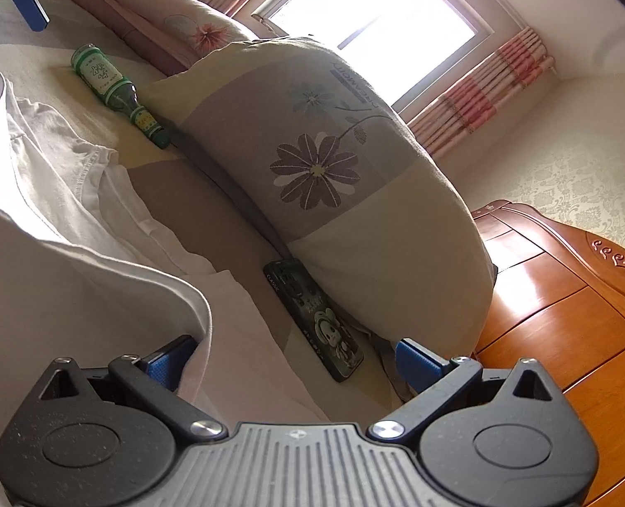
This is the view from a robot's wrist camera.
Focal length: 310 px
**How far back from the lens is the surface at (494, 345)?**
~689 millimeters

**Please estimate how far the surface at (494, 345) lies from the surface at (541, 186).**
~1101 millimeters

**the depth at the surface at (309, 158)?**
~376 millimeters

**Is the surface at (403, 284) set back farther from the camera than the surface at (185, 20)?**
no

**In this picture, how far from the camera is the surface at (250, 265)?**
~341 millimeters

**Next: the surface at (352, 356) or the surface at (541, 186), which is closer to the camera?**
the surface at (352, 356)

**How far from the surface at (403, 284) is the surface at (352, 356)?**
~113 millimeters

